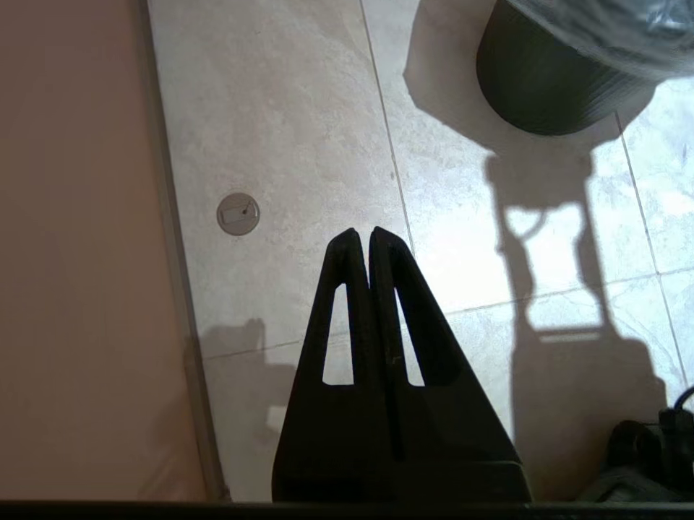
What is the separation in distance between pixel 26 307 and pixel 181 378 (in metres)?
0.281

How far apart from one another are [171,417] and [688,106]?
76.5 cm

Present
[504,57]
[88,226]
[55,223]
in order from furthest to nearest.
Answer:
[504,57] > [88,226] > [55,223]

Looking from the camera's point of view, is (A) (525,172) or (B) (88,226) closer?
(B) (88,226)

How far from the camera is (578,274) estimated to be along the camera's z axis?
62.4cm

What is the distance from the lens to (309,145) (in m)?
0.639

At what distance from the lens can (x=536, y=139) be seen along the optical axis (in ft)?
2.106

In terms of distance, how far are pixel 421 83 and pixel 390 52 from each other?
6.2cm

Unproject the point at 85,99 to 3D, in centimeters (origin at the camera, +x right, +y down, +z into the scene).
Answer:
(-25.5, -15.7, 44.5)

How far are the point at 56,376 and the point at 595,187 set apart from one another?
645 millimetres

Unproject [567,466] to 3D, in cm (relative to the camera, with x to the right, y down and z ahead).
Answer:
(27.7, 26.1, 60.1)

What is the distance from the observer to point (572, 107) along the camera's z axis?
1.816ft

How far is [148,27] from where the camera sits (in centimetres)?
64.3

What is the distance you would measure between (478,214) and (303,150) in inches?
9.78

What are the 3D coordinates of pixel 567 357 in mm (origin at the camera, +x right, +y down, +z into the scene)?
(281, 126, 615)

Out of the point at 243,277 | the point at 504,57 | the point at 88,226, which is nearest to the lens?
the point at 88,226

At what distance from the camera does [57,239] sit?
361 mm

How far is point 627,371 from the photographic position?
24.14 inches

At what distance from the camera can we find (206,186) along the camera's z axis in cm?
62.9

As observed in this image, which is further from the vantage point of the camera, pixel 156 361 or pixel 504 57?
pixel 504 57

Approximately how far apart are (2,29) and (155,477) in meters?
0.413

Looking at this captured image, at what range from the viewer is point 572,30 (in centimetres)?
39.3

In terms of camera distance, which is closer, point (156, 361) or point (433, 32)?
point (156, 361)
